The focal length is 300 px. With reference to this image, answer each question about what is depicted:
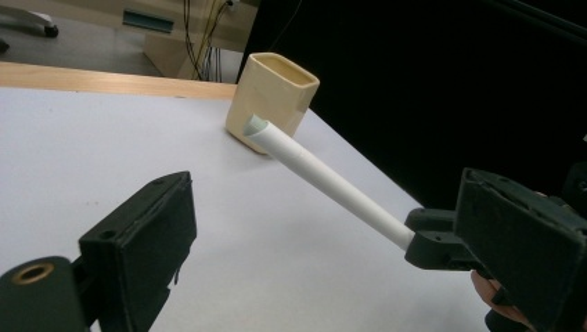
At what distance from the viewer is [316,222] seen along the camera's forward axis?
34.2 centimetres

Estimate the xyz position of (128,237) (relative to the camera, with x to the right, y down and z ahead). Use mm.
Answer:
(-34, 15, 61)

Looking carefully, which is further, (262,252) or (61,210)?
(262,252)

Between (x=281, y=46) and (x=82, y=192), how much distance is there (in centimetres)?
132.6

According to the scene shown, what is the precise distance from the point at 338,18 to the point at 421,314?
133.6 centimetres

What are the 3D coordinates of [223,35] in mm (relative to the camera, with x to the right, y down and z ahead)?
(-364, -691, 1581)

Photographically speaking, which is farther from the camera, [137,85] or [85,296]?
[137,85]

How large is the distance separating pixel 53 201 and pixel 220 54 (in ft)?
5.595

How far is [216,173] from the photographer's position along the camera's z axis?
334 millimetres

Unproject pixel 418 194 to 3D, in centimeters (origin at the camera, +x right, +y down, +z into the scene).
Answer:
(50.4, 11.5, 119.1)

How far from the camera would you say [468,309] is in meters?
0.334

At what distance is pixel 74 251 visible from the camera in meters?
0.203

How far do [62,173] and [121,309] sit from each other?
0.244m

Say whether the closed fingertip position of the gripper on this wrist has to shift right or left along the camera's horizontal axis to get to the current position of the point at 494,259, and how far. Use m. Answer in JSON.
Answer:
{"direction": "right", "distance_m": 0.043}

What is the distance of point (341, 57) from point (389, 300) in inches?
49.05

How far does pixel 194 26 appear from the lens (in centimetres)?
146.0

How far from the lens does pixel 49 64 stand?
1406mm

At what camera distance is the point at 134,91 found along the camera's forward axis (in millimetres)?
428

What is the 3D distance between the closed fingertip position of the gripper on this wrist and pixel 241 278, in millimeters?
165

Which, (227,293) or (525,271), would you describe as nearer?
(525,271)

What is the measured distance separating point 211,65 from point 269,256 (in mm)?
1660

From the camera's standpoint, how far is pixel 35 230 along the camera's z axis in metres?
0.203

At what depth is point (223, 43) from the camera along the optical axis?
1.616 m

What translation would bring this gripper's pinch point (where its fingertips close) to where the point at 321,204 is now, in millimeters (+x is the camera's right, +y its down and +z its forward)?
(26, 41, 263)

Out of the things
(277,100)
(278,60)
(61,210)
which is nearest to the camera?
(61,210)

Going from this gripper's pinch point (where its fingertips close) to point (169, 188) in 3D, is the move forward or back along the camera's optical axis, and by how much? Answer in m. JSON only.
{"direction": "back", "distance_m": 0.032}

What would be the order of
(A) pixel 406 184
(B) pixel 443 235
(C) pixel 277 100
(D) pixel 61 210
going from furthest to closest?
(A) pixel 406 184 → (C) pixel 277 100 → (D) pixel 61 210 → (B) pixel 443 235
